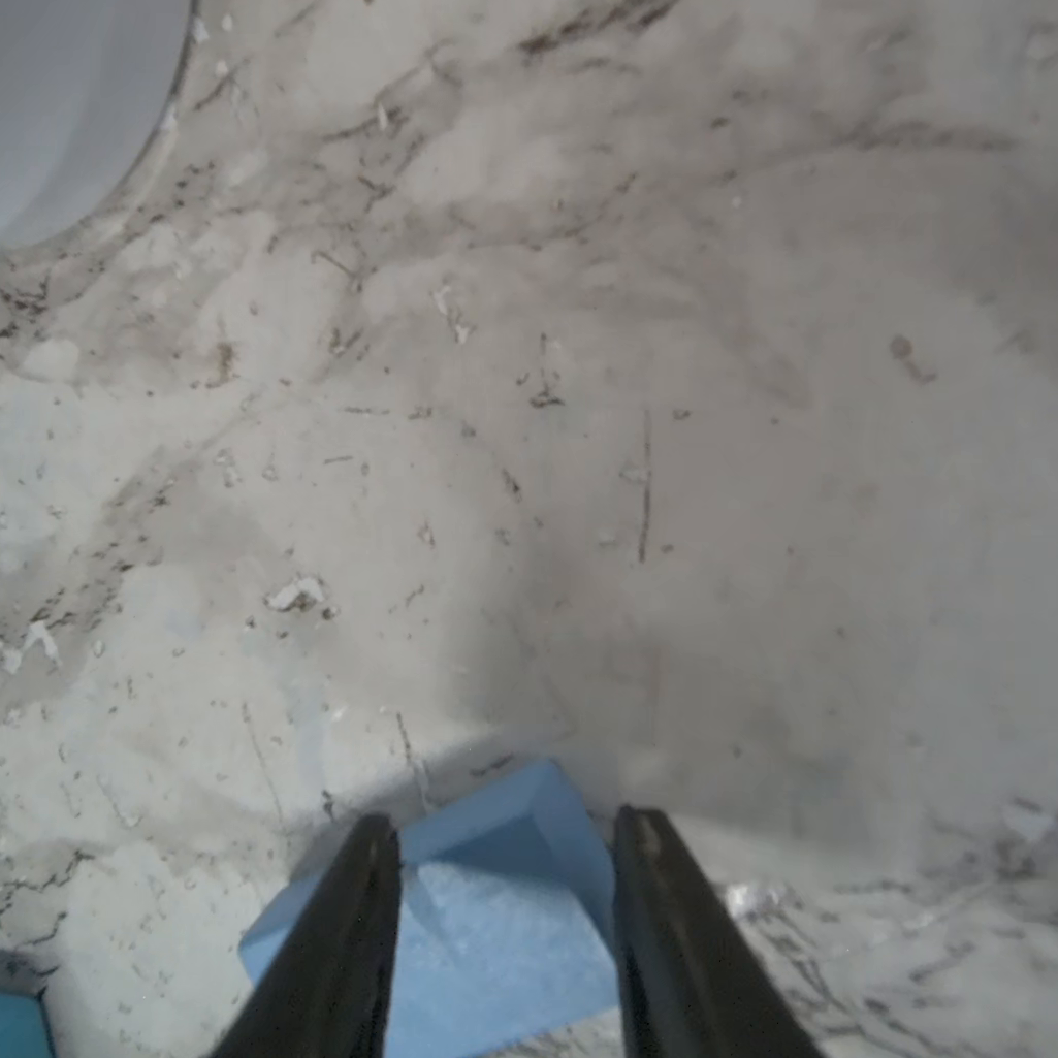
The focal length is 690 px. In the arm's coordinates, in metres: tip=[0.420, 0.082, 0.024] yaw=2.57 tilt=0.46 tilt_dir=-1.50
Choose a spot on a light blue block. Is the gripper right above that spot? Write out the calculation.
Light blue block: pixel (492, 921)
Going straight down, the gripper lands at: (496, 857)
Gap right in the picture ~ 0.000 m
Gap up in the picture ~ -0.009 m
Picture right, in the arm's axes = (cos(yaw), sin(yaw)) = (cos(2.57), sin(2.57)) = (-0.841, 0.541)
Picture up, in the arm's axes = (-sin(yaw), cos(yaw)) = (-0.541, -0.841)
Move = gap right * picture right + gap up * picture up = 0.000 * (-0.841, 0.541) + (-0.009) * (-0.541, -0.841) = (0.005, 0.008) m
New position = tip + move = (0.420, 0.082) + (0.005, 0.008) = (0.425, 0.090) m
Distance to move = sqrt(0.005**2 + 0.008**2) = 0.009 m
Lined up (within 0.02 m)? 0.009 < 0.02, so yes
